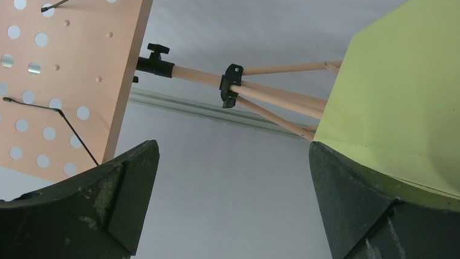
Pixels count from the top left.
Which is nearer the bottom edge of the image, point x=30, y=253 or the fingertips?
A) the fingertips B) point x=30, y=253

B

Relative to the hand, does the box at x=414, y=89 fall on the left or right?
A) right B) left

A

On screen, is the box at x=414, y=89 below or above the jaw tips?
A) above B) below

A

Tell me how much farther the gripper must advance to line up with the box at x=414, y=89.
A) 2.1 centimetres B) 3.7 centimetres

B

